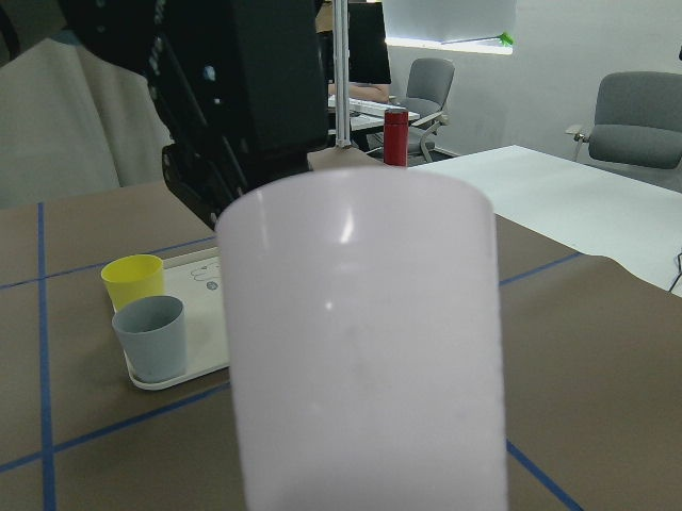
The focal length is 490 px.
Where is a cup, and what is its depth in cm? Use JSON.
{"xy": [150, 330], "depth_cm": 59.4}
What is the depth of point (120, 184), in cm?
173.7
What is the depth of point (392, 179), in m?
0.119
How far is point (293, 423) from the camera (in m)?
0.121
